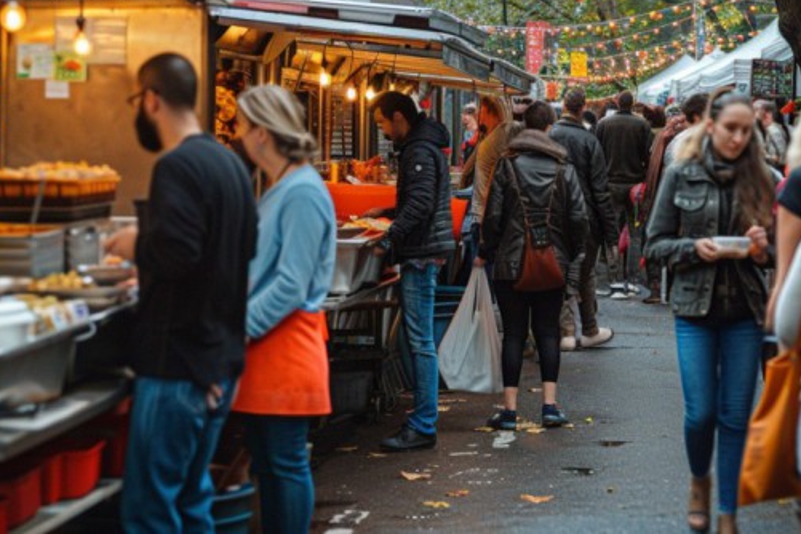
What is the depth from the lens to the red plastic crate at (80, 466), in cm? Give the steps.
Edge pixels: (102, 440), (63, 498)
Physical size parallel to the image plane ≈ 28.8 cm
Apparent size = √((102 - 63)² + (498 - 440)²) = 70 px
Focal length ≈ 1440 px
Depth = focal length × physical size / apparent size = 1440 × 28.8 / 70 = 592.5 cm
